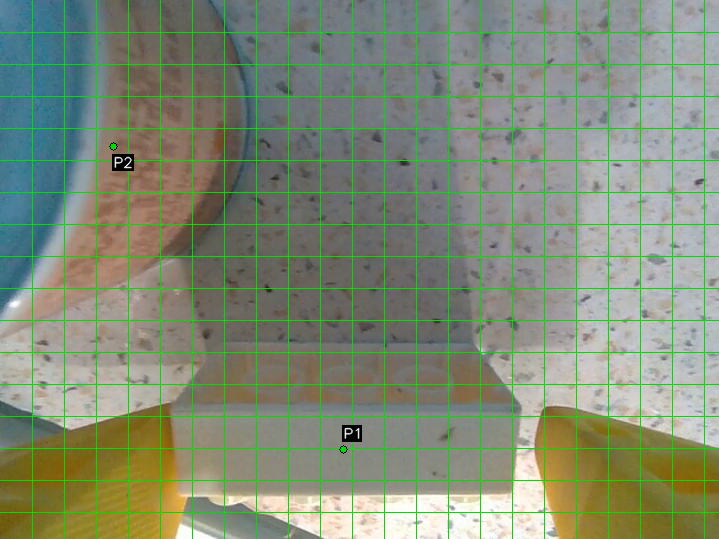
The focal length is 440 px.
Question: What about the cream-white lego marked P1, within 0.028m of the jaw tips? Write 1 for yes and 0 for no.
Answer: 1

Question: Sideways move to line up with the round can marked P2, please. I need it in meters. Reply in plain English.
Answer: That's 0.026m to the left.

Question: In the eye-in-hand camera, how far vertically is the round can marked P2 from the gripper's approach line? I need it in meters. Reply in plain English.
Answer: Looks like 0.064m up.

